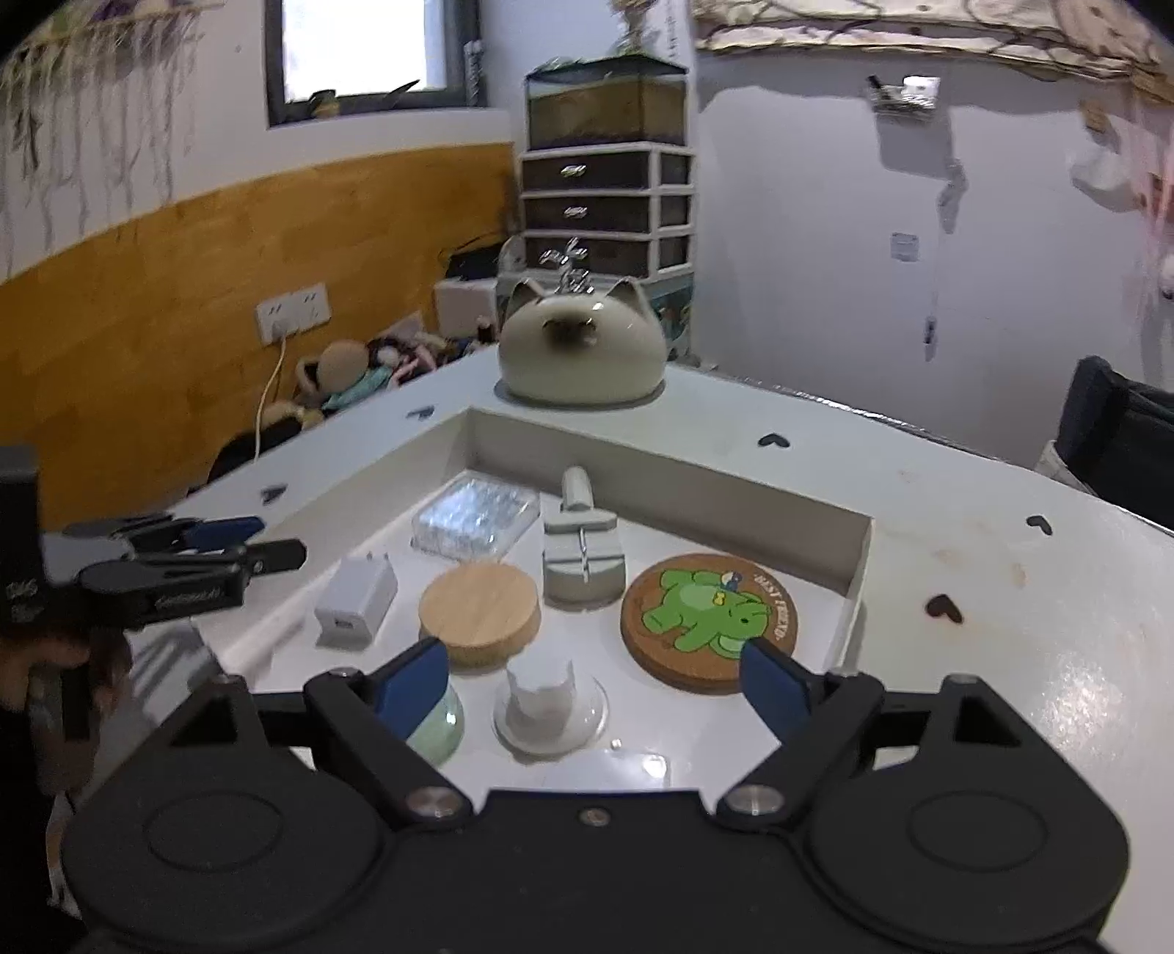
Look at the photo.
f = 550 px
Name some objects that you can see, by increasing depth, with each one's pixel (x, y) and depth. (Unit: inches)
1. white plastic suction hook: [544, 709]; 9.0 in
2. light green round object: [438, 736]; 9.0 in
3. white power adapter: [352, 607]; 11.1 in
4. round wooden block: [483, 613]; 11.2 in
5. round wooden block: [687, 620]; 11.4 in
6. white tray: [665, 507]; 14.5 in
7. clear plastic box: [475, 518]; 14.6 in
8. cat-shaped ceramic container: [593, 348]; 19.8 in
9. glass fish tank: [640, 97]; 32.7 in
10. drawer storage cabinet: [631, 206]; 37.6 in

